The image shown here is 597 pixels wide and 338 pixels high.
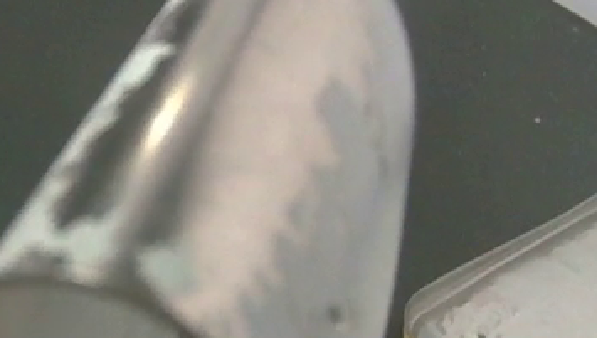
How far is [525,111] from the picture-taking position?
0.468 meters

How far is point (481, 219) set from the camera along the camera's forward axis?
399mm

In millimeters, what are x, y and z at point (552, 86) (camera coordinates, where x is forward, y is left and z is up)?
(489, -158, 52)

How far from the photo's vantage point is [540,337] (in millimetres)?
348

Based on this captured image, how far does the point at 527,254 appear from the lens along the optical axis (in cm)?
38.1

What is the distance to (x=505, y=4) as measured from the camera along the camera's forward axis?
21.69 inches

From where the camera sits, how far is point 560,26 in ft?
1.776

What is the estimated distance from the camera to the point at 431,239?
15.06 inches

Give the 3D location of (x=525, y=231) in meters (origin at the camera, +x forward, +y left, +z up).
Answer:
(0.399, -0.116, -0.032)

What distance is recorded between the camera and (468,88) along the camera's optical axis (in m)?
0.476

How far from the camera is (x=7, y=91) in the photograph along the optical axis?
40.8 cm

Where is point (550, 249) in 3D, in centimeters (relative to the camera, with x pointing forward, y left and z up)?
(38.6, -12.4, -4.0)
